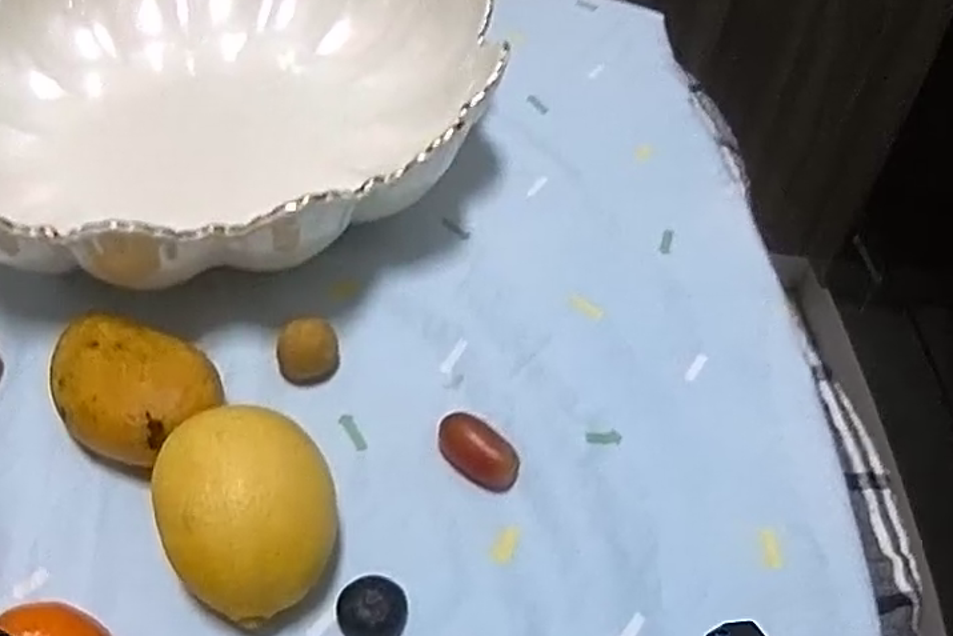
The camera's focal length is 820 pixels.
Q1. whats closer to the camera the lemon at (x=247, y=511) or the bowl at (x=157, y=108)
A1. It looks like the lemon is nearer.

Q2. Width of the lemon at (x=247, y=511) please. Use centimetres.
A2. About 5.2 cm.

Q3. Distance, the blueberry at (x=372, y=607) to the lemon at (x=247, y=511) (centimetres)?
A3. That's roughly 5.0 cm.

